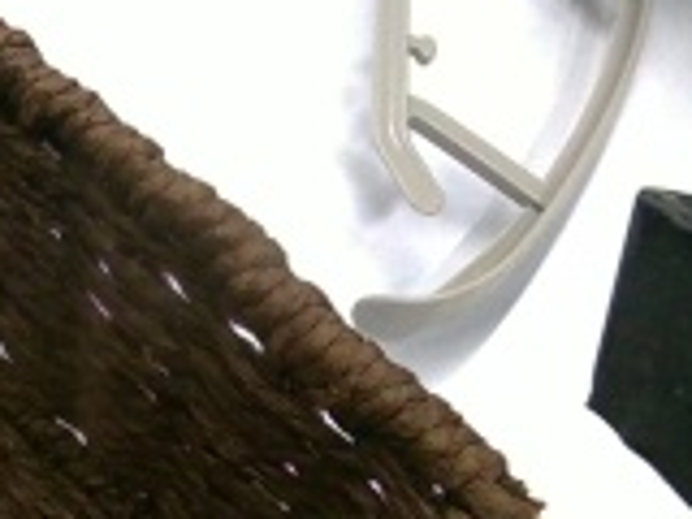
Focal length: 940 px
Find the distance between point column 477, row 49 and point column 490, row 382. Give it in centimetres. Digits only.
12.8

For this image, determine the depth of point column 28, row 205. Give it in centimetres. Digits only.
15.5

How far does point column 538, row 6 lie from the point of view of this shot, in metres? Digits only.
0.363

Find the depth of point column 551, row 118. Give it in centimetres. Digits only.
33.2

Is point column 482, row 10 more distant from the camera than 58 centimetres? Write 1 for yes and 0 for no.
0

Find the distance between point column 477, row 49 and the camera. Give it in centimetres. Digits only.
34.1

